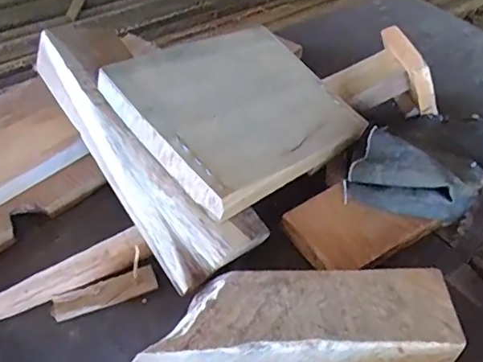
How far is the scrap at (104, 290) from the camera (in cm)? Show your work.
Edge pixels: (51, 313), (155, 276)
True size ≈ 7.6 cm
Size in pixels = √((155 − 51)² + (313 − 276)²) = 110 px
Focal length ≈ 500 px
Distance = focal length × true size / size in pixels = 500 × 7.6 / 110 = 34.5 cm
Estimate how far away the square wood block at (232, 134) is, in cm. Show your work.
Edge pixels: (98, 78), (366, 125)
True size ≈ 21.6 cm
Size in pixels = √((366 − 98)² + (125 − 78)²) = 272 px
Distance = focal length × true size / size in pixels = 500 × 21.6 / 272 = 39.7 cm
